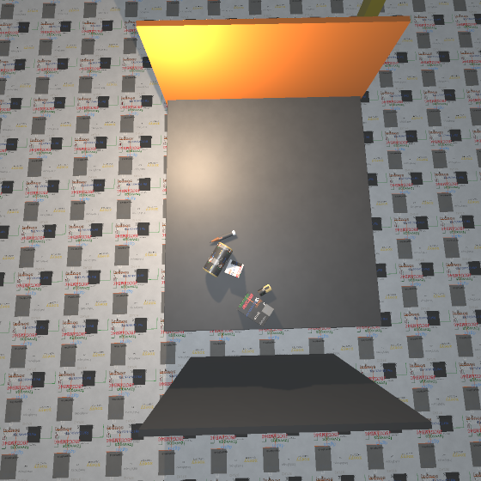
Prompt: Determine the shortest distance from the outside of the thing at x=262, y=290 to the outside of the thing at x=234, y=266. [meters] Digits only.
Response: 0.087

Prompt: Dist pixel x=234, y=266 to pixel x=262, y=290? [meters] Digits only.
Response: 0.140

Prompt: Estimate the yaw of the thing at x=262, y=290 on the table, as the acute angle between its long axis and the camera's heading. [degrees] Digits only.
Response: 58

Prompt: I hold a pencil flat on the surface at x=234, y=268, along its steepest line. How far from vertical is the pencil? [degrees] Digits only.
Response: 49

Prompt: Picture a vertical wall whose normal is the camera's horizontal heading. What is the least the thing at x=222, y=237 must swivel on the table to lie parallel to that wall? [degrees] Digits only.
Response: 22

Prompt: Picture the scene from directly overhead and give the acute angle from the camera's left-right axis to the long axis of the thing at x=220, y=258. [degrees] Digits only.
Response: 59

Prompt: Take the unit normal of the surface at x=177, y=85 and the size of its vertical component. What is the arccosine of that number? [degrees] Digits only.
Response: 90

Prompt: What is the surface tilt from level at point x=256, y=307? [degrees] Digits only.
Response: 0

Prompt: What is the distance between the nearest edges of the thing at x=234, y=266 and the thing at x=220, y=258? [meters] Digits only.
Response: 0.010

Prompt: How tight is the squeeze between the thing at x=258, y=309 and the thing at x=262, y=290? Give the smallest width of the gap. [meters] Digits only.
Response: 0.011

